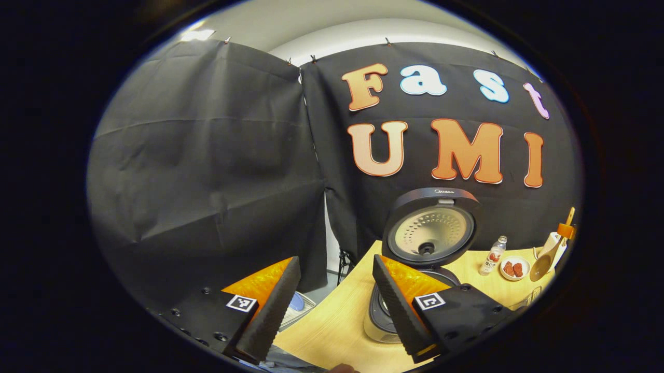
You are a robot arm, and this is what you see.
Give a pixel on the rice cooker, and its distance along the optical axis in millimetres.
428,243, 342 mm

